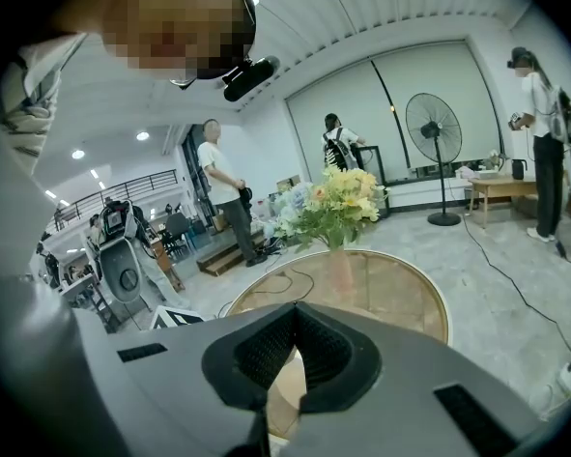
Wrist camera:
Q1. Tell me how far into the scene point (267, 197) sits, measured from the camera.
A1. Maybe 127.5 in.

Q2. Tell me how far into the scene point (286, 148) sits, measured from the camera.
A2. Maybe 99.8 in.

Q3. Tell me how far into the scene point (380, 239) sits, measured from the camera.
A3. Maybe 53.3 in.

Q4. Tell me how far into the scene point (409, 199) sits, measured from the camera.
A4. Maybe 65.9 in.

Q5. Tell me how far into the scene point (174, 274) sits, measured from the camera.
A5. Maybe 65.8 in.

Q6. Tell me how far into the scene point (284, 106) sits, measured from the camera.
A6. Maybe 90.7 in.

